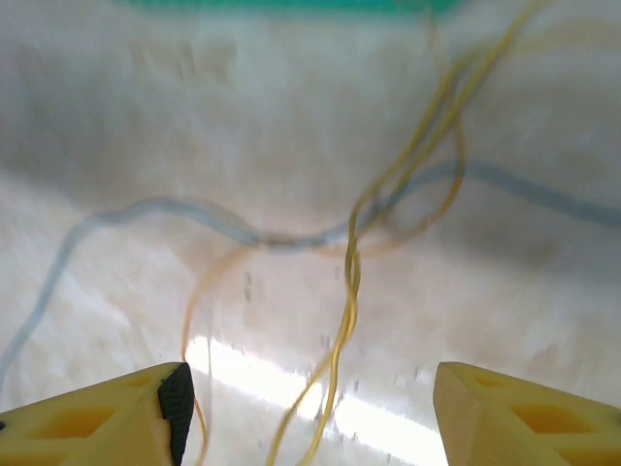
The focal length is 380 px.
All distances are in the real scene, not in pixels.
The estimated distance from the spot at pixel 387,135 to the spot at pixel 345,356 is 0.115 meters.
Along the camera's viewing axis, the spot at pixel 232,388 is 0.216 meters out.
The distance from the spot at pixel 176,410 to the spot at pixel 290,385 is 0.130 meters.
